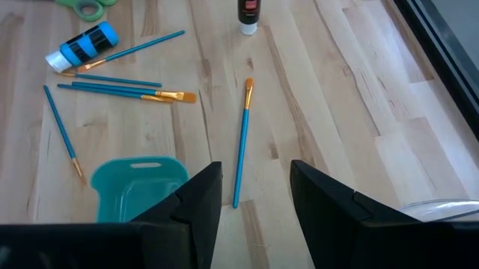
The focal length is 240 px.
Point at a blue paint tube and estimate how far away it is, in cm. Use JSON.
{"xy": [87, 45], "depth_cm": 34.9}
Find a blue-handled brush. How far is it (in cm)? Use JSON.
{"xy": [250, 82], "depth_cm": 35.9}
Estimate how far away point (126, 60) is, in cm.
37.4
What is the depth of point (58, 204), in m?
0.296
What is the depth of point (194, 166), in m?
0.315
